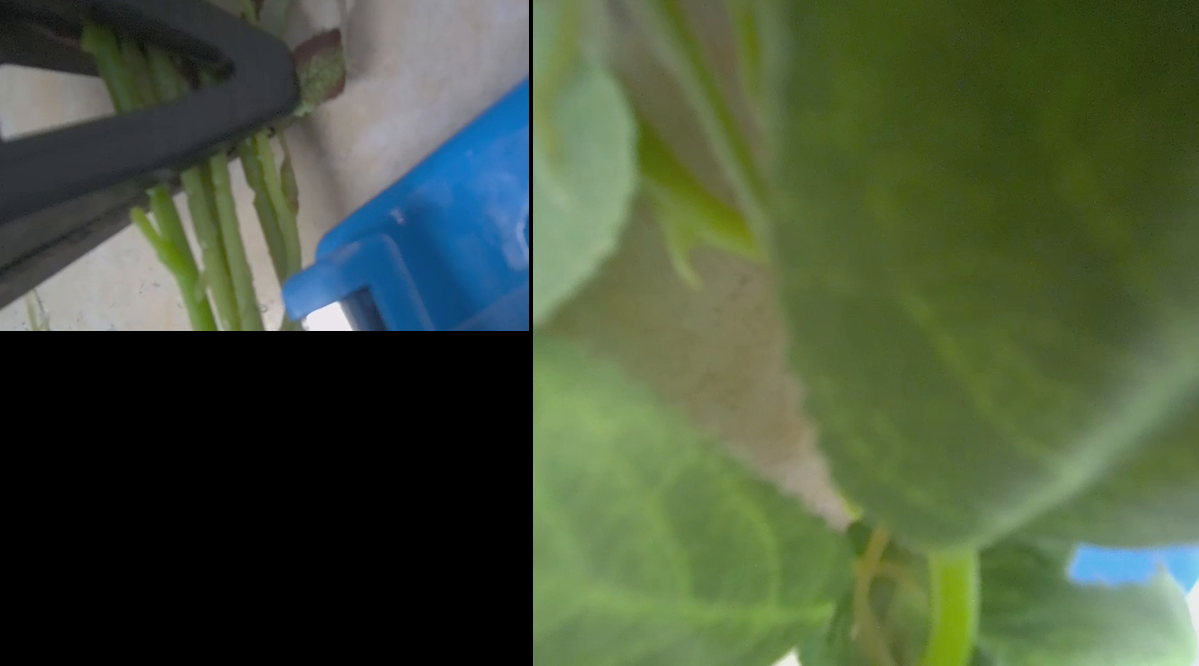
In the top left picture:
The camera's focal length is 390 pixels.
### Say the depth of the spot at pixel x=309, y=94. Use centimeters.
8.7

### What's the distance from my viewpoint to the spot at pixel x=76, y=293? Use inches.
6.4

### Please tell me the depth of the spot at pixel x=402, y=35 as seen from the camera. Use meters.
0.089

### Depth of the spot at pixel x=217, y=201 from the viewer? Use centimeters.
8.2

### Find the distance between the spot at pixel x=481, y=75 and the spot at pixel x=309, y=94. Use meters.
0.036

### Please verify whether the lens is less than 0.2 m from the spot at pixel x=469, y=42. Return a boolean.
true

